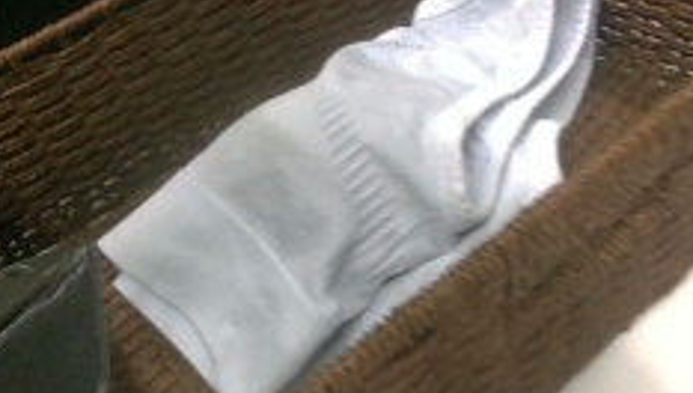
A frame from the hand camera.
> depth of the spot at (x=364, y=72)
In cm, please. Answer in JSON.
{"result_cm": 32.4}
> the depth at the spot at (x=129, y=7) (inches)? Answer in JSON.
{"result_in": 13.5}
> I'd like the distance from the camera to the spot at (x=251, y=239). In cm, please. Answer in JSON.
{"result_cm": 28.4}
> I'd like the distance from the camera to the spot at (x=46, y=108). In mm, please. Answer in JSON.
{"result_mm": 339}
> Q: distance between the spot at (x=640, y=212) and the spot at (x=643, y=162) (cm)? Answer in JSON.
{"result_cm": 3.8}
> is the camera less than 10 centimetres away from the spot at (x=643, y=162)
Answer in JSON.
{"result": false}
